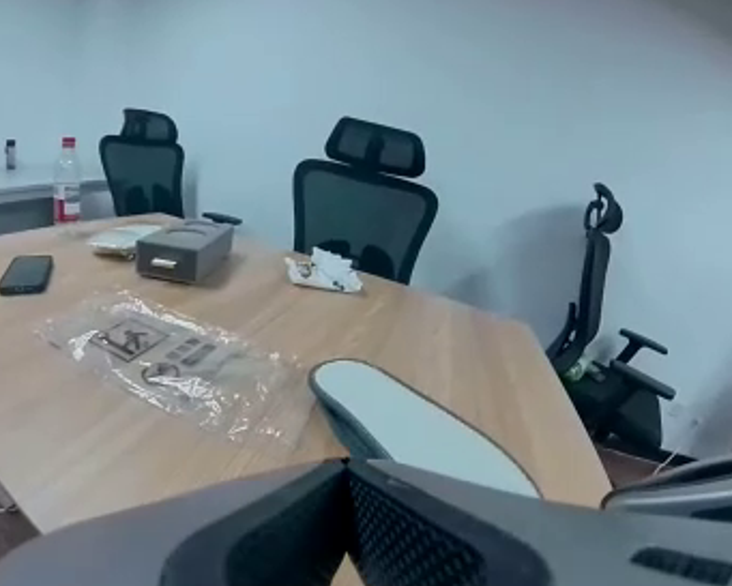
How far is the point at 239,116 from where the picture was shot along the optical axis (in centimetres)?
162.8

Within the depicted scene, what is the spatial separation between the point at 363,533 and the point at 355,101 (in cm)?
174.4

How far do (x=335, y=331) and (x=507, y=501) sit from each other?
44.9 centimetres

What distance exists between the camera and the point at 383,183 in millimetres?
1142

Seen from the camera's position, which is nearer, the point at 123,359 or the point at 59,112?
the point at 123,359

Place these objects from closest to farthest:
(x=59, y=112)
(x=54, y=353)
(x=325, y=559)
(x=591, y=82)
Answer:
(x=325, y=559) < (x=54, y=353) < (x=591, y=82) < (x=59, y=112)

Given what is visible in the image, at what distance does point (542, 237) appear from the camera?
4.824 feet

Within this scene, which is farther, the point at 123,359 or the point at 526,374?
the point at 526,374

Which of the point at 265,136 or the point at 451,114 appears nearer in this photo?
the point at 451,114

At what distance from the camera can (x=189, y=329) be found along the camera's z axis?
39.7 centimetres

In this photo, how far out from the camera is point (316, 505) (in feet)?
0.262

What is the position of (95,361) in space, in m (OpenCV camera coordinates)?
(-0.294, 0.074, 0.280)

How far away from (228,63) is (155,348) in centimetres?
193.4

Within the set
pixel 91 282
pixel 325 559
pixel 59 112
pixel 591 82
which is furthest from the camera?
pixel 59 112

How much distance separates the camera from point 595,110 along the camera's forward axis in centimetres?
126.2

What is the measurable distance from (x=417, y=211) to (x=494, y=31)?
3.379ft

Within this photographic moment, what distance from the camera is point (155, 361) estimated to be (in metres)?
0.316

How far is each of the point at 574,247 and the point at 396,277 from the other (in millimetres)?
947

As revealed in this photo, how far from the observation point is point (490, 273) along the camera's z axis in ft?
5.117

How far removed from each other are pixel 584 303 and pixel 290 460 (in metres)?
1.262

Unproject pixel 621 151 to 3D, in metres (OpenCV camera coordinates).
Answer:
(1.225, -0.679, 1.284)

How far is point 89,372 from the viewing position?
0.263 m

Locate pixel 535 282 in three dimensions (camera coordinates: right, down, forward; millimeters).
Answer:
(838, -57, 1522)
